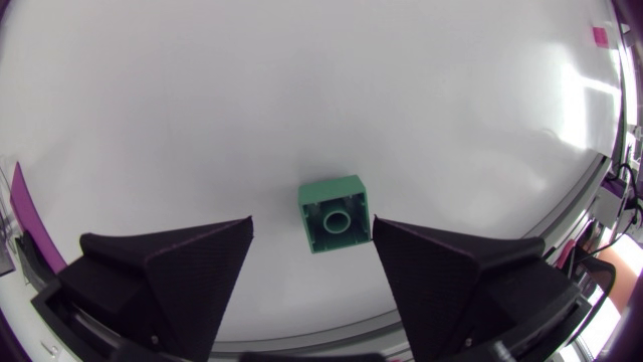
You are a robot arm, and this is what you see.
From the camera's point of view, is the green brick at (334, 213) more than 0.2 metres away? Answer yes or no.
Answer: No
